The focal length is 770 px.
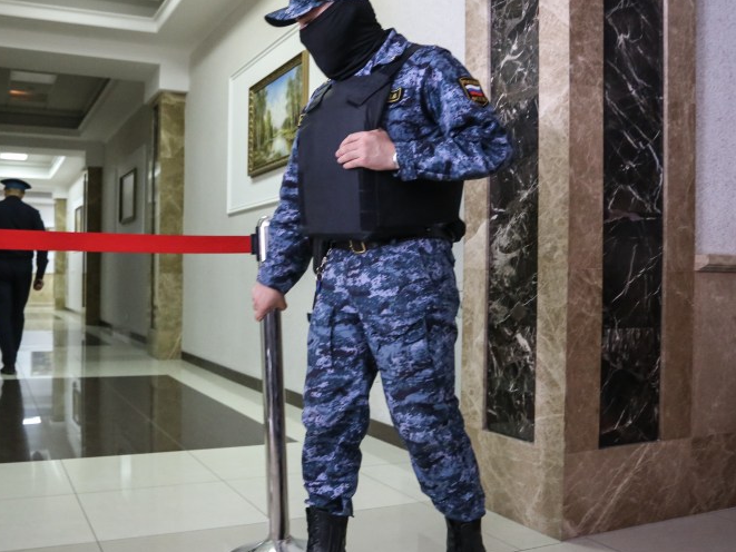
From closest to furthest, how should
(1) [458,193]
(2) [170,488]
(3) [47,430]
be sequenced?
(1) [458,193], (2) [170,488], (3) [47,430]

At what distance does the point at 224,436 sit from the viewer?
153 inches

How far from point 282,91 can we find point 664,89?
9.64ft

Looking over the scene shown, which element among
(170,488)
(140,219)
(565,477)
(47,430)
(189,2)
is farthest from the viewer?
(140,219)

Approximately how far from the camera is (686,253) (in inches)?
107

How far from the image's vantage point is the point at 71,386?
5.36 m

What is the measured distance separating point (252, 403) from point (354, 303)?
10.7 ft

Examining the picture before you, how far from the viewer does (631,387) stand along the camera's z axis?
261 cm

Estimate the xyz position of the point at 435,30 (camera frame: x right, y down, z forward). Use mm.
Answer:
(304, -1112, 3554)

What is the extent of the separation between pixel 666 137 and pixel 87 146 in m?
11.1

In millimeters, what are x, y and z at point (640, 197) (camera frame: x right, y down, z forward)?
(891, -257, 2618)

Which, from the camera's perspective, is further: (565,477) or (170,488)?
(170,488)

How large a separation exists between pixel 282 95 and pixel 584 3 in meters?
2.92

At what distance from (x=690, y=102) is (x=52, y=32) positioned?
591cm

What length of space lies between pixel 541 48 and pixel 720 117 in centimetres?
78

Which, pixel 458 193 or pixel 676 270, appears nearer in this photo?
pixel 458 193

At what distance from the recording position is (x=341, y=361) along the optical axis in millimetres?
1915

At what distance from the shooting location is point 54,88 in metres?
9.67

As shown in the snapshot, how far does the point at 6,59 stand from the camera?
7.13m

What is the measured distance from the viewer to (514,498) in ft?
8.52

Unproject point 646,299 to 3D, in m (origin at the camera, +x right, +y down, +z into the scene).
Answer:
(0.92, 0.08, 2.63)

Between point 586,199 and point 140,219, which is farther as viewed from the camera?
point 140,219

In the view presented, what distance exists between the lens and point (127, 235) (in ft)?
6.37
